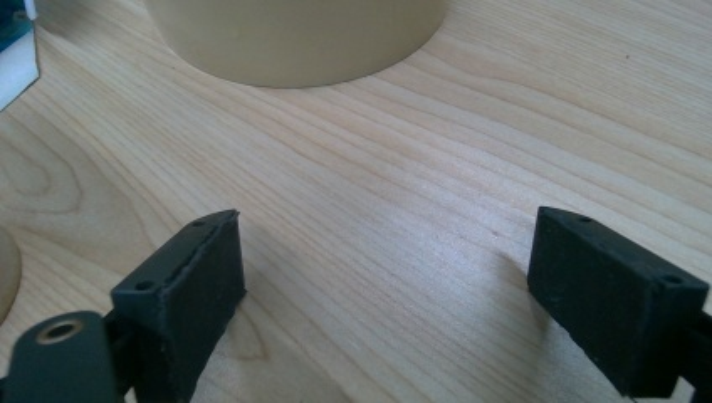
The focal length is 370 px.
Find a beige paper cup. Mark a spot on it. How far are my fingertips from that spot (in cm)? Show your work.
Where the fingertips would meet: at (383, 229), depth: about 11.2 cm
Beige paper cup: at (261, 42), depth: about 11.8 cm
Ahead = object depth - fingertip depth = 11.8 - 11.2 = 0.6 cm
Right of the fingertips: about -3.9 cm
Down from the fingertips: about -6.0 cm
Distance = sqrt(ahead^2 + right^2 + down^2) = sqrt(0.6^2 + (-3.9)^2 + (-6.0)^2) = 7.2 cm
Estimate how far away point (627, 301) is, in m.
0.061
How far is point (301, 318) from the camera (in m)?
0.096
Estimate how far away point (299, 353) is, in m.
0.092
